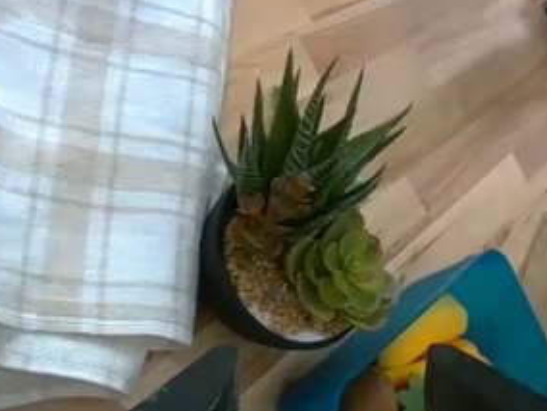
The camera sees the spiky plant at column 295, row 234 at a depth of 30.0 cm.
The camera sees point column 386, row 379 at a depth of 35.8 cm.
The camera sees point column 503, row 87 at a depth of 59.5 cm.
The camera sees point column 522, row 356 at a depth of 42.9 cm.
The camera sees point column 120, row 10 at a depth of 34.7 cm.
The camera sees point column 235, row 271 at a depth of 30.7 cm.
